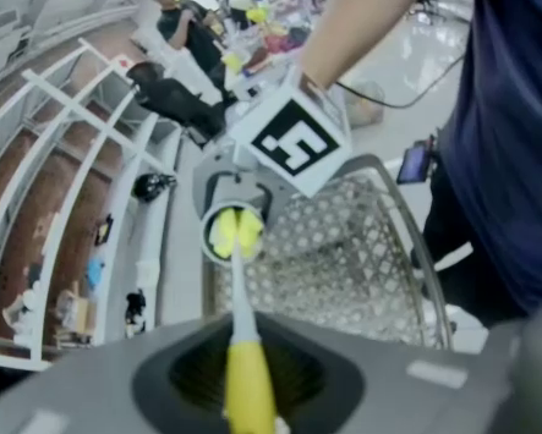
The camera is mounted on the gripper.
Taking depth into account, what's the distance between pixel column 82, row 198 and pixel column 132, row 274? 0.97 metres
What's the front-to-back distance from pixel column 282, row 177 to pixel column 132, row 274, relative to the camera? 1.22 metres
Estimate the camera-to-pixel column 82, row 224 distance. 1.25 metres
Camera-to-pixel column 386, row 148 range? 1.17 metres
